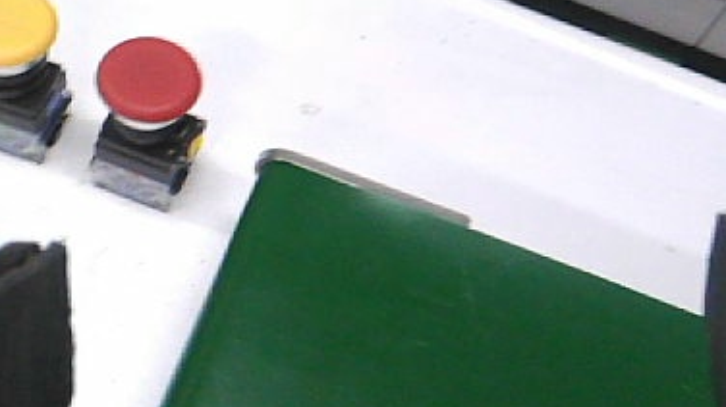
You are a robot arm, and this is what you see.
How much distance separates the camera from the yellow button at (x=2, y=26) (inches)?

13.6 in

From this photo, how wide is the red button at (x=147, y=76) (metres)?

0.036 m

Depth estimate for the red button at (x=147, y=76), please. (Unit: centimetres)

34.7 cm

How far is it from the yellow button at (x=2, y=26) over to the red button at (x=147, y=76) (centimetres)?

5.5 cm

